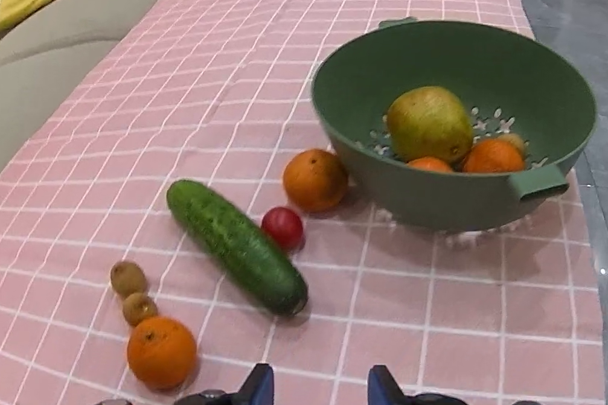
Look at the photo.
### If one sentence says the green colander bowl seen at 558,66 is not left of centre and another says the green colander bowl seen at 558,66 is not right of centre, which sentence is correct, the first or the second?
The first.

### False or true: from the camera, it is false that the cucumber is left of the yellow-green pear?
False.

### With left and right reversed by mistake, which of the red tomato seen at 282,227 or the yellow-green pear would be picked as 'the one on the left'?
The yellow-green pear.

